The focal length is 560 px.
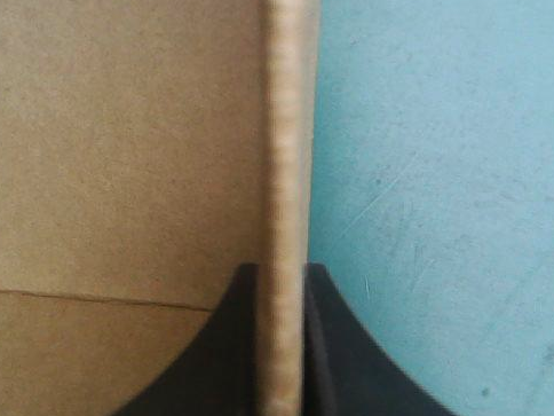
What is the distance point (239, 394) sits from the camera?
0.07 metres

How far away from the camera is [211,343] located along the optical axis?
3.50 inches

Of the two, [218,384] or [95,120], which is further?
[95,120]

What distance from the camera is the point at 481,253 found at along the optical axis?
298mm

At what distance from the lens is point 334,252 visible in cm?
30.5

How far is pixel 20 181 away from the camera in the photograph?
179 mm

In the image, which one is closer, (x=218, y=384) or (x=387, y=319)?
(x=218, y=384)

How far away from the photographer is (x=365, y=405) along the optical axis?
7.3 cm

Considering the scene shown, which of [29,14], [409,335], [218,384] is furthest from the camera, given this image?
[409,335]

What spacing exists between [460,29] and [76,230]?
230mm

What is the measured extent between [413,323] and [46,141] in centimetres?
20.5

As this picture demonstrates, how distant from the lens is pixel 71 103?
0.17m

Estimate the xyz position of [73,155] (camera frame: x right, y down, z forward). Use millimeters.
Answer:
(-63, -16, 175)

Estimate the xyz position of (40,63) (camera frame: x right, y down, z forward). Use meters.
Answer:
(-0.070, -0.043, 0.166)

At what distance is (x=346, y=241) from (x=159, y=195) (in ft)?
0.49

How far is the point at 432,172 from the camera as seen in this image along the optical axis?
302mm

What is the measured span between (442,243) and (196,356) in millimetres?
236

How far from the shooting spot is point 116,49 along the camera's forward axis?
0.538 ft

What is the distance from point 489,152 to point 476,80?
0.04m

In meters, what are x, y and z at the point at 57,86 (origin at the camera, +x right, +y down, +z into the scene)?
(-0.066, -0.036, 0.168)

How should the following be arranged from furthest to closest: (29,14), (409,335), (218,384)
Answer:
(409,335) > (29,14) > (218,384)

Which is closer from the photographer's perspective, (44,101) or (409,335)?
(44,101)

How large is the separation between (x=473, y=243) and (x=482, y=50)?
0.10 m
